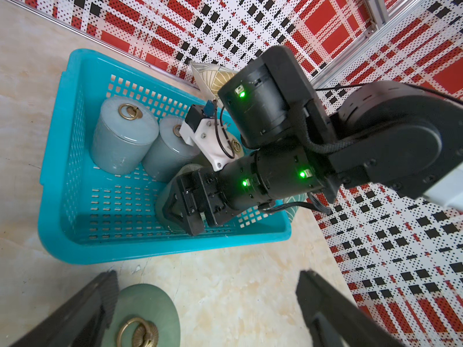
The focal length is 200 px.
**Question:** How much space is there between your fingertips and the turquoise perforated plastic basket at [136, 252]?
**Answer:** 0.103 m

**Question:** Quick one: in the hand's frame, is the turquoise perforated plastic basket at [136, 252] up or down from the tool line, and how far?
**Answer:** down 0.052 m

